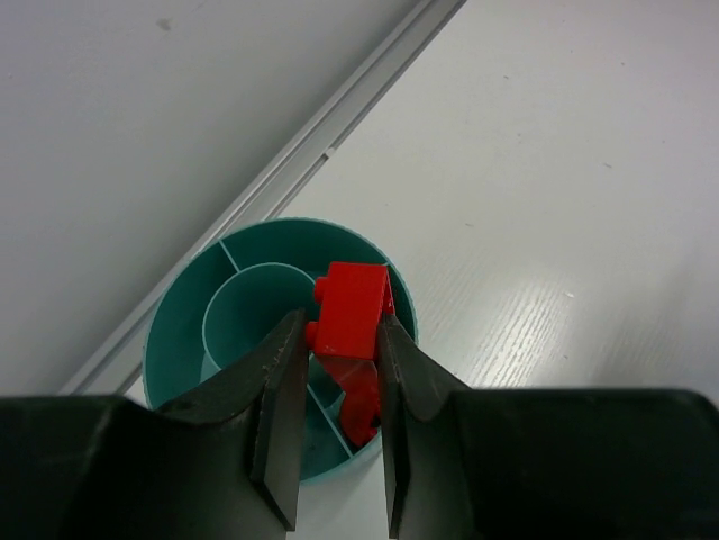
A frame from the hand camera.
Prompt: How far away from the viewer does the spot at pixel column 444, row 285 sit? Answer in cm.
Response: 33.9 centimetres

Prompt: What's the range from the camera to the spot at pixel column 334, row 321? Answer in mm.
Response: 129 millimetres

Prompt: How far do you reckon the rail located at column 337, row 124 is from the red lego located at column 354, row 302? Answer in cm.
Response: 35.6 centimetres

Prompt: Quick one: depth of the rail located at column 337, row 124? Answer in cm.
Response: 44.8 centimetres

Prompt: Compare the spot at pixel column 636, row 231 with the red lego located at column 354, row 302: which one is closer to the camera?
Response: The red lego located at column 354, row 302

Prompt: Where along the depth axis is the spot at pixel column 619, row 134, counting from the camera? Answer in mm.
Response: 387 millimetres

